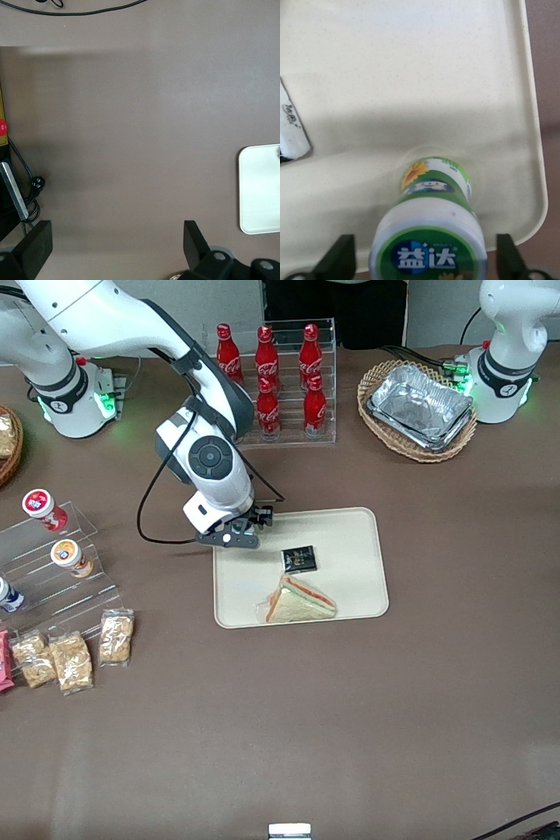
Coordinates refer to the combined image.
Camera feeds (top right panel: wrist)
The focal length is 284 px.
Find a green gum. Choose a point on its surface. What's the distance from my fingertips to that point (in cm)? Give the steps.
Where the fingertips would meet: at (428, 241), depth ≈ 15.5 cm
Green gum: at (428, 250), depth ≈ 12.1 cm
Ahead = object depth − fingertip depth = 12.1 − 15.5 = -3.4 cm
Right of the fingertips ≈ 0.2 cm
Down from the fingertips ≈ -0.8 cm
Straight-line distance = √(ahead² + right² + down²) = √((-3.4)² + 0.2² + (-0.8)²) = 3.5 cm
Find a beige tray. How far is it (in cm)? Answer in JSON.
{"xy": [428, 77], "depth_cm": 18.3}
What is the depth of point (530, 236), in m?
0.210
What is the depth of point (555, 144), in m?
0.198
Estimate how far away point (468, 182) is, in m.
0.198
